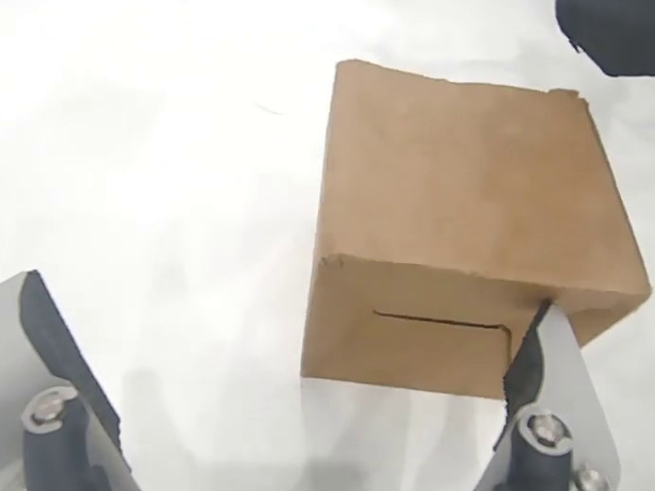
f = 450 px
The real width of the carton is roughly 8.0 cm.
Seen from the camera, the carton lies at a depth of 11.1 cm.
